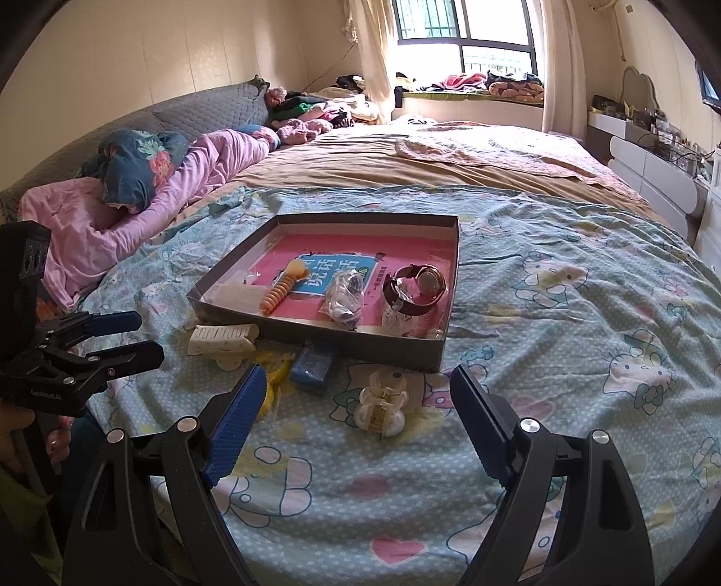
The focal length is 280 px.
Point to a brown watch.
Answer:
[417, 289]

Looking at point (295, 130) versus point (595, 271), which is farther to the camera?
point (295, 130)

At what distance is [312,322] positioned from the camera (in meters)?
0.286

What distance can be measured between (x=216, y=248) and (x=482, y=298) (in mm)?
471

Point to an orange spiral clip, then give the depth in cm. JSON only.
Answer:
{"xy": [281, 290], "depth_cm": 31.9}

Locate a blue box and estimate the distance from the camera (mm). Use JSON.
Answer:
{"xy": [311, 363], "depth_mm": 222}

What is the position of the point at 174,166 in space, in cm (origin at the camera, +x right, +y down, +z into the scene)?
(-60.0, -42.7, 68.5)

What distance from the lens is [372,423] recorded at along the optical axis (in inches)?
7.39

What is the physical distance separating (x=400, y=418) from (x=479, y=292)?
0.549 feet

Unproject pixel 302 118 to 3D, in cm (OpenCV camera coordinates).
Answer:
(-42.5, -136.2, 177.7)

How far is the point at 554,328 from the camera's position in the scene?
0.219m

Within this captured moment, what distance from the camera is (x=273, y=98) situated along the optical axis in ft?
5.837

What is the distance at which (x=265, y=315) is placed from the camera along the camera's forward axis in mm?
302

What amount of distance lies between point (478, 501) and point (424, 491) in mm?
38

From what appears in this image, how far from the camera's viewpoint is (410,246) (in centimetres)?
37.4

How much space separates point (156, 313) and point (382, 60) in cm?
275.0

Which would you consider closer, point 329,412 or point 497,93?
point 329,412

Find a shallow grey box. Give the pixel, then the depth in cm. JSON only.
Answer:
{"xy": [361, 344], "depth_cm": 22.5}

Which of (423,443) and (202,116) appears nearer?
(423,443)

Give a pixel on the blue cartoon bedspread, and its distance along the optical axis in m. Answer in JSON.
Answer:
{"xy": [563, 337], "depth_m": 0.211}

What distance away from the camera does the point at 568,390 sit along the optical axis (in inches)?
6.74

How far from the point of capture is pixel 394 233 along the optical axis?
1.313 feet
